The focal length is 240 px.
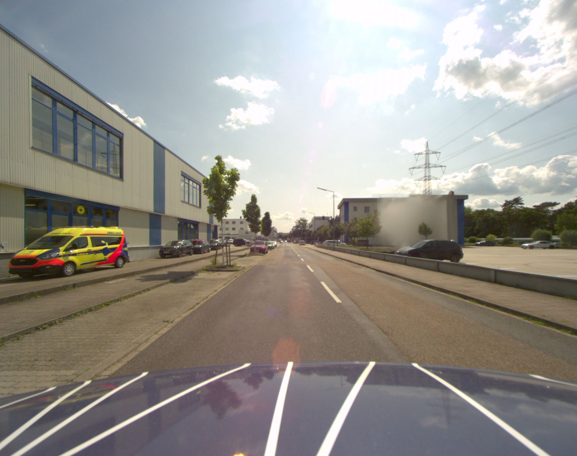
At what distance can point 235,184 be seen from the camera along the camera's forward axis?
12.9 meters

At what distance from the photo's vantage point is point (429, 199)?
208ft

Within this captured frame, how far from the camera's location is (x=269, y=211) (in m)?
40.6

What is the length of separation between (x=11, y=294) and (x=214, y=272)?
688 centimetres

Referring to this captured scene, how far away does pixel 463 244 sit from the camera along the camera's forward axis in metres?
60.6

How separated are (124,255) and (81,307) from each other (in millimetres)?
10114

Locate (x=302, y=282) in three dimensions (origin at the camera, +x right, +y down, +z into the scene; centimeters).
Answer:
(54, 211, 917)

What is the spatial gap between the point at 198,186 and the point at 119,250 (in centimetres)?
2122

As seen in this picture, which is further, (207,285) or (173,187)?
(173,187)

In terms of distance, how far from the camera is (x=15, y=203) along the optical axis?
11236 mm

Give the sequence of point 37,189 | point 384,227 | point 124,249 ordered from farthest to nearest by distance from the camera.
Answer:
point 384,227
point 124,249
point 37,189

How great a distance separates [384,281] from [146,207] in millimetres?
19734

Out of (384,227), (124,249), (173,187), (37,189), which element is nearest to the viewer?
(37,189)

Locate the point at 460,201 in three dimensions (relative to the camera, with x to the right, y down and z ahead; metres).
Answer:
(43.64, -6.60, 61.25)

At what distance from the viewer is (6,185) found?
1057cm

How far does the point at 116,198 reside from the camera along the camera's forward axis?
17043 mm

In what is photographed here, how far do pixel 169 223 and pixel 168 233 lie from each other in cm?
109

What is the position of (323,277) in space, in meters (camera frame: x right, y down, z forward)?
(1.57, 2.19, 10.48)

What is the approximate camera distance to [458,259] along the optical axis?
15.2 meters

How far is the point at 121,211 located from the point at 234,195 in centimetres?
1065

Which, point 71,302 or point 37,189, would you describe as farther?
point 37,189

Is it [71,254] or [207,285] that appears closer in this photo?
[207,285]

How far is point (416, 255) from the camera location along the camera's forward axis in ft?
49.8
